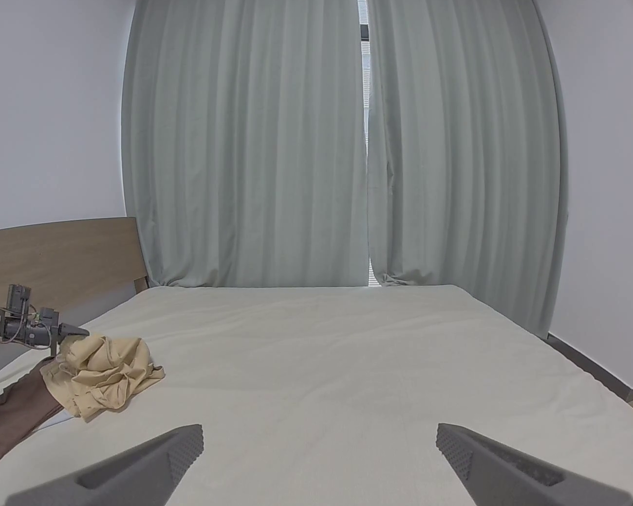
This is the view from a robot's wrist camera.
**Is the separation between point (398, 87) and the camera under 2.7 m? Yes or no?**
Yes.

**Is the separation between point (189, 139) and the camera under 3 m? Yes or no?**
Yes.

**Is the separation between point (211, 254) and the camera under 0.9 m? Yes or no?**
No.

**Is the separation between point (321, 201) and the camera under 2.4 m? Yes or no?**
Yes.

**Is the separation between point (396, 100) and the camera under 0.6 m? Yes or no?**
No.

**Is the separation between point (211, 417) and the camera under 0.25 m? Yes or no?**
No.

